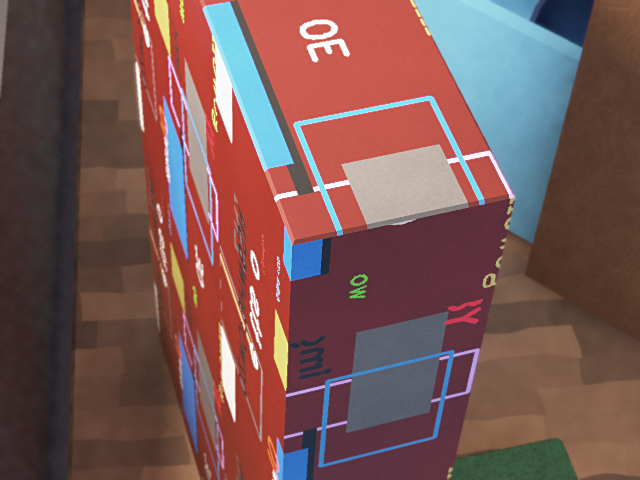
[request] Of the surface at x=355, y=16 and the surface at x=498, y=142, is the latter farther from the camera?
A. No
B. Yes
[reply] B
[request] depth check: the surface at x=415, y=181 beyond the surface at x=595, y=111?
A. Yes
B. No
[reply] B
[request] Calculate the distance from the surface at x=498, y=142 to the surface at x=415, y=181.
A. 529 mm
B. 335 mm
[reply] B
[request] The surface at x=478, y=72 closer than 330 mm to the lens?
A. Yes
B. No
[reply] B
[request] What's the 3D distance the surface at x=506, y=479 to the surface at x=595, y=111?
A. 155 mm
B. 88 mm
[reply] A
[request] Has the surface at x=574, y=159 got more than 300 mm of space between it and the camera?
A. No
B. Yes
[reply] B
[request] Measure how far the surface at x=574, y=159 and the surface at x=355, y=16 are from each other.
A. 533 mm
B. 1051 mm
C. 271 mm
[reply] C
